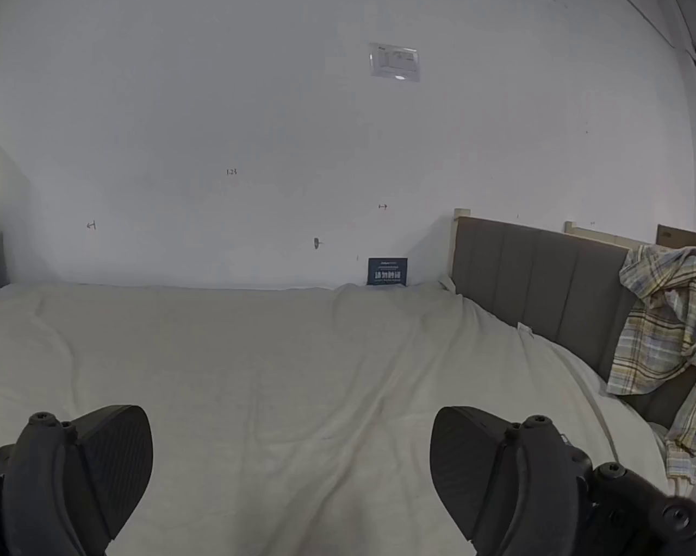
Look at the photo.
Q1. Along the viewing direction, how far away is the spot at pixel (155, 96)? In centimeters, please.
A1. roughly 93.2 centimeters

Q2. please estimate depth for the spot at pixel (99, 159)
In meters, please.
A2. roughly 0.934 meters

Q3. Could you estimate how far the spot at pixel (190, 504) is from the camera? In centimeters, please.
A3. roughly 28.3 centimeters

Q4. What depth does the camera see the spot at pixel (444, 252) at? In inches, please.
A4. roughly 53.8 inches

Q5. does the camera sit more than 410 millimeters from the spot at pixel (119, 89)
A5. yes

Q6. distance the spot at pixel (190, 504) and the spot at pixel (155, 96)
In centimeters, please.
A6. roughly 134.5 centimeters

